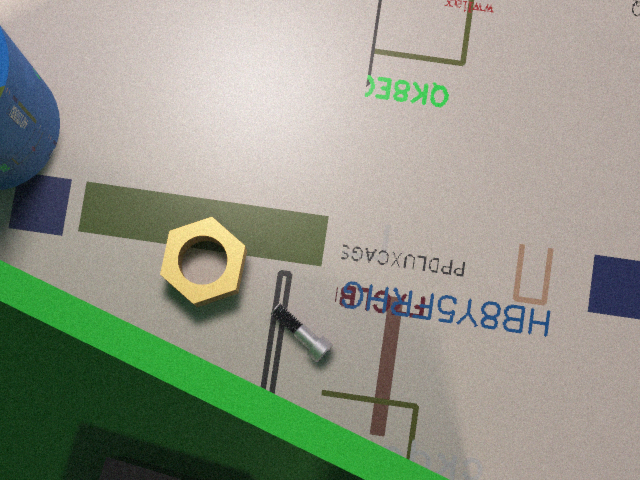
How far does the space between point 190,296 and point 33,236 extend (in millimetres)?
91

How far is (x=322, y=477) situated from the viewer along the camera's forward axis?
0.721 m

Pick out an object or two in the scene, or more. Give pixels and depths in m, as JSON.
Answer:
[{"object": "nut", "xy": [192, 237], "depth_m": 0.720}]

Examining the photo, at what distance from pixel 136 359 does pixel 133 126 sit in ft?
0.849

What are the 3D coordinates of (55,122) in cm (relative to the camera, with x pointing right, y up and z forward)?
(-13.4, 5.9, 73.1)

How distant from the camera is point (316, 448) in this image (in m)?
0.508

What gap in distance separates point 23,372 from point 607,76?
1.102 ft

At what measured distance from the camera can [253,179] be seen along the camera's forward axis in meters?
0.745

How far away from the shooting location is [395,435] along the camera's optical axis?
72.7 cm

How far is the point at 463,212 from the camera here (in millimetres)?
742

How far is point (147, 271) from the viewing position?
739mm

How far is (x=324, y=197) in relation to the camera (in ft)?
2.440

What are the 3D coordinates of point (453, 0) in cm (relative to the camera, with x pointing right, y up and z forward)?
(7.0, 12.5, 75.8)

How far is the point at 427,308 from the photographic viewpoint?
0.736 m

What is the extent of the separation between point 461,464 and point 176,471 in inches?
5.61
